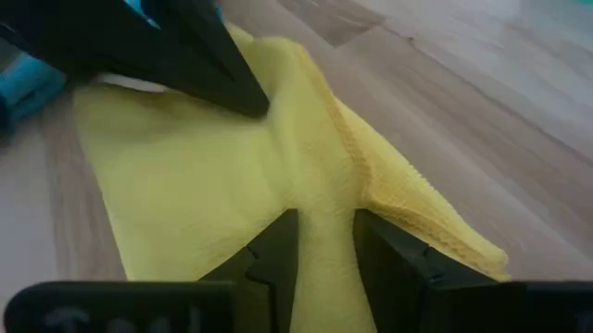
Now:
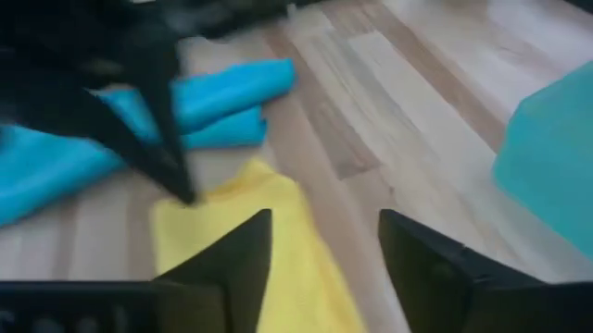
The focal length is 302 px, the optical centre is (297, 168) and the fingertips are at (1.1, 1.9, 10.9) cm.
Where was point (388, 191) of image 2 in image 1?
[406, 41]
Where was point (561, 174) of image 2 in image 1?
out of view
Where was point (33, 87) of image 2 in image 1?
out of view
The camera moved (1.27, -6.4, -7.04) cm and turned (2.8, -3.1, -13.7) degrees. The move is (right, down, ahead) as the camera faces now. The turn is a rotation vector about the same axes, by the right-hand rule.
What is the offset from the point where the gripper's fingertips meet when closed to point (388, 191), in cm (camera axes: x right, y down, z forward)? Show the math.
Same point in image 1: (406, 41)
Lens distortion: small
Corrected for the turn = (406, 41) rotated by (-2.8, 3.1, 13.7) degrees = (448, 86)
Disparity in y = 86 - 191 = -105 px
Pixels from centre = 86 - 168 = -82 px
Depth = (focal length · move down - pixels from centre · move ahead) / disparity = (302 · (-6.4) - (-82) · (-7.04)) / (-105) = (-1932.8 - 577.28) / (-105) = -2510.08 / (-105) = 23.9 cm
Right of the camera = (x - centre x) · depth / focal length = (388 - 297) · 23.9 / 302 = 7.2 cm
Down from the camera = (y - centre y) · depth / focal length = (191 - 168) · 23.9 / 302 = 1.8 cm
From the fingertips = (right, down, depth) - fingertips = (7.2, 1.8, 23.9) - (1.1, 1.9, 10.9) = (6.1, -0.1, 13.0) cm
If I closed now, would that point be between the fingertips? no
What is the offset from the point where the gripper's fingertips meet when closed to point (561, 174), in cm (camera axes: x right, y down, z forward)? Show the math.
Same point in image 1: out of view, so can't triangulate
Depth ≈ 19.0 cm
Right of the camera ≈ 16.8 cm
Down from the camera ≈ 0.4 cm
From the fingertips = (right, down, depth) - fingertips = (16.8, 0.4, 19.0) - (1.1, 1.9, 10.9) = (15.7, -1.5, 8.1) cm
If I closed now, would that point be between the fingertips? no
